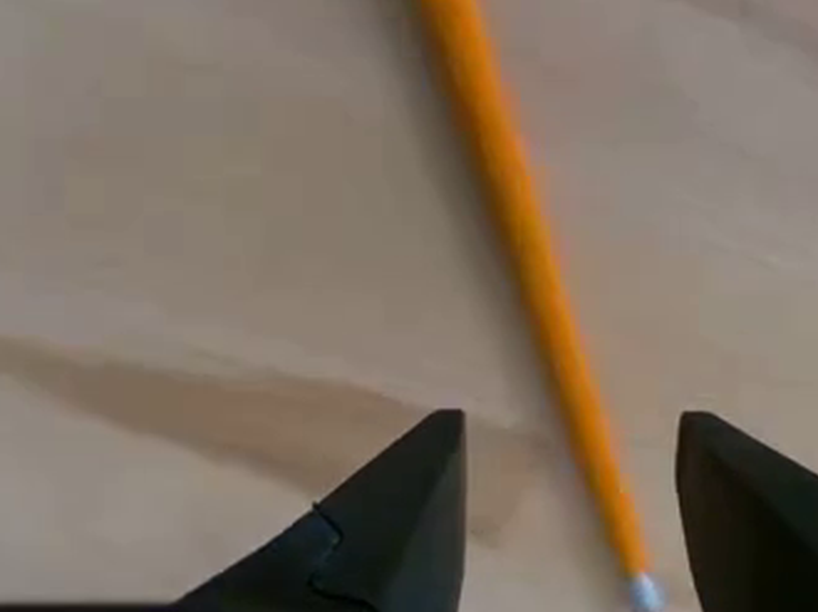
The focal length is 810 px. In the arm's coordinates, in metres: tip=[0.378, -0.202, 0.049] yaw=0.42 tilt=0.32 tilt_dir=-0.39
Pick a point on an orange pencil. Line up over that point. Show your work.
Orange pencil: at (506, 206)
Spot straight below the gripper: (507, 284)
Error right in the image: about -0.001 m
Error up in the image: about 0.016 m
Image right, in the arm's axes = (cos(yaw), sin(yaw)) = (cos(0.42), sin(0.42)) = (0.913, 0.408)
Image up, in the arm's axes = (-sin(yaw), cos(yaw)) = (-0.408, 0.913)
Move = error right * image right + error up * image up = -0.001 * (0.913, 0.408) + 0.016 * (-0.408, 0.913) = (-0.007, 0.014) m
Target = tip + move = (0.378, -0.202) + (-0.007, 0.014) = (0.371, -0.188) m
Length of the move = sqrt((-0.007)^2 + 0.014^2) = 0.016 m
Lined up before moving (within 0.02 m)? 0.016 < 0.02, so yes
